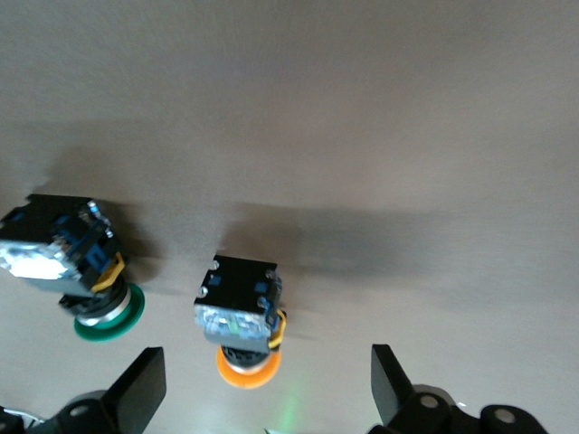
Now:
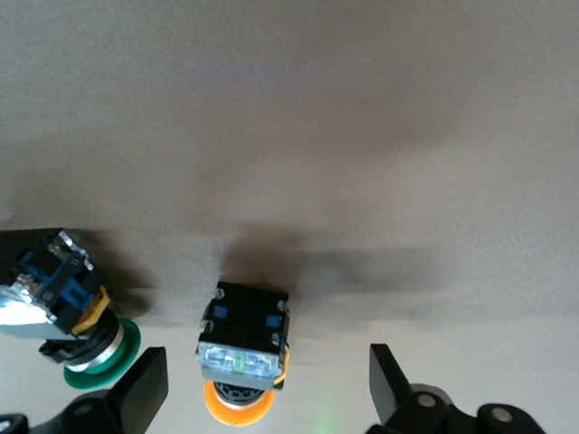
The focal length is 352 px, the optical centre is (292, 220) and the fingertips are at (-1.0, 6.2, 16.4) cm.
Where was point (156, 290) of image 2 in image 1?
[166, 261]
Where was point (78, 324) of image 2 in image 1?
[97, 283]
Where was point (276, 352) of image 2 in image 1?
[260, 312]
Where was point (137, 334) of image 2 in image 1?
[142, 298]
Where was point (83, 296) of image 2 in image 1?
[103, 259]
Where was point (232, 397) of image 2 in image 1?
[236, 360]
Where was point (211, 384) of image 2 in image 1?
[218, 348]
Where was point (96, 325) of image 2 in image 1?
[112, 286]
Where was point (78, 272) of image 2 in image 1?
[100, 238]
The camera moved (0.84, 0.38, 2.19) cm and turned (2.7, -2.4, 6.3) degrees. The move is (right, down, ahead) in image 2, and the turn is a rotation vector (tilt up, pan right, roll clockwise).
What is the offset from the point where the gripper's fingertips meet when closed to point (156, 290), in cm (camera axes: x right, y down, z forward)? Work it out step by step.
In image 1: (166, 261)
Lens distortion: small
With the camera's turn undone = (166, 261) rotated by (-2.7, 2.4, -6.3) degrees = (188, 290)
Shift in x = 188 - 156 = 32 px
Pixels from centre = 188 - 292 = -104 px
Depth = (focal length * move right - pixels from centre * move ahead) / shift = (352 * 0.84 - (-104) * 2.19) / 32 = (295.68 - (-227.76)) / 32 = 523.44 / 32 = 16.4 cm
Right of the camera = (x - centre x) * depth / focal length = (156 - 292) * 16.4 / 352 = -6.3 cm
Down from the camera = (y - centre y) * depth / focal length = (290 - 220) * 16.4 / 352 = 3.3 cm
Offset = (right, down, depth) - fingertips = (-6.3, 3.3, 16.4) - (-1.0, 6.2, 16.4) = (-5.3, -2.9, 0.0) cm
Would the fingertips close on that exact spot? no
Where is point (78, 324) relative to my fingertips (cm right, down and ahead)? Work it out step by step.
In image 1: (97, 283)
Lens distortion: small
With the camera's turn undone = (97, 283) rotated by (-2.7, 2.4, -6.3) degrees = (123, 319)
Shift in x = 123 - 78 = 45 px
Pixels from centre = 123 - 292 = -169 px
Depth = (focal length * move right - pixels from centre * move ahead) / shift = (352 * 0.84 - (-169) * 2.19) / 45 = (295.68 - (-370.11)) / 45 = 665.79 / 45 = 14.8 cm
Right of the camera = (x - centre x) * depth / focal length = (78 - 292) * 14.8 / 352 = -9.0 cm
Down from the camera = (y - centre y) * depth / focal length = (324 - 220) * 14.8 / 352 = 4.4 cm
Offset = (right, down, depth) - fingertips = (-9.0, 4.4, 14.8) - (-1.0, 6.2, 16.4) = (-8.0, -1.8, -1.6) cm
Would the fingertips close on that exact spot? no
